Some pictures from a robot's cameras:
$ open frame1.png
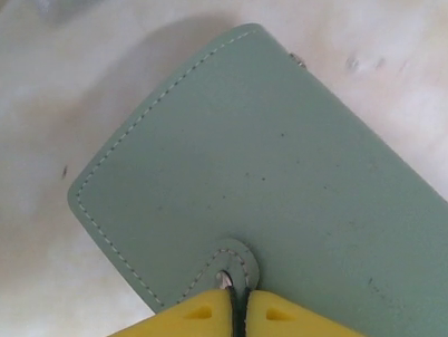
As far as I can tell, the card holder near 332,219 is 0.098 metres from the camera.
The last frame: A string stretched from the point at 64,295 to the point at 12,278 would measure 0.019 metres.
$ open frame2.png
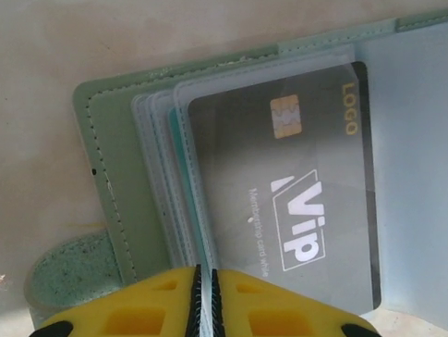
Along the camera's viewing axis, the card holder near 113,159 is 0.097 metres out.
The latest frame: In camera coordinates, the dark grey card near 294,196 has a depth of 0.111 metres.
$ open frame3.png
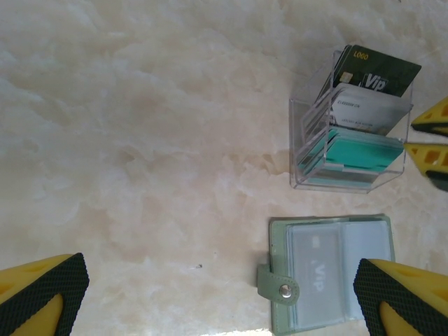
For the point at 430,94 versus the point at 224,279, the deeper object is the point at 430,94.
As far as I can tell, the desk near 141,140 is 0.231 metres from the camera.
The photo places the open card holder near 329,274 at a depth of 0.271 metres.
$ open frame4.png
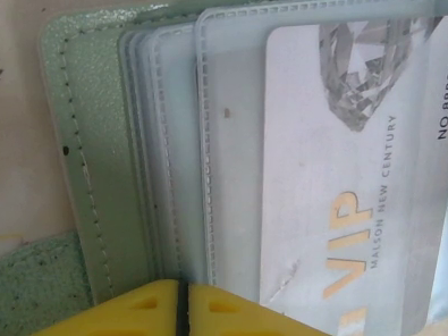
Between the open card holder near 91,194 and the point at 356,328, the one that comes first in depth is the open card holder near 91,194.
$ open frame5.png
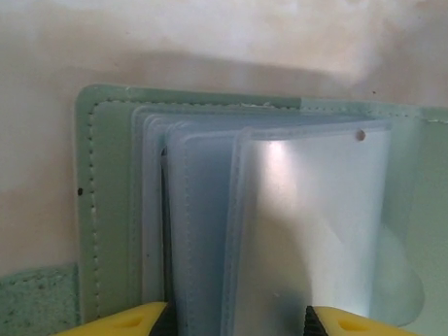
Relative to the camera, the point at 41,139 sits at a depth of 0.082 metres.
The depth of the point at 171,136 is 0.080 metres.
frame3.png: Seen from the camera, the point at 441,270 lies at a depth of 0.341 metres.
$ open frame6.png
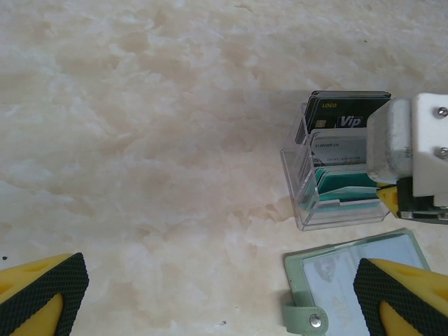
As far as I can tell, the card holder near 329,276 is 0.271 metres from the camera.
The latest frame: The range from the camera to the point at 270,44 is 0.390 metres.
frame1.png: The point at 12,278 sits 0.157 metres from the camera.
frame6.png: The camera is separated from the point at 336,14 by 0.442 metres.
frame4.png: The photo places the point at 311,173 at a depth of 0.096 metres.
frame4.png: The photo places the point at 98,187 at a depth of 0.082 metres.
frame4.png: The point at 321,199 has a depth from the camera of 0.099 metres.
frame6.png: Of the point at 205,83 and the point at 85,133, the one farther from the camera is the point at 205,83.
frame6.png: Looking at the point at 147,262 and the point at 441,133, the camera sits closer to the point at 441,133.
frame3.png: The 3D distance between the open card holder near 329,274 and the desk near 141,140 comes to 0.220 metres.
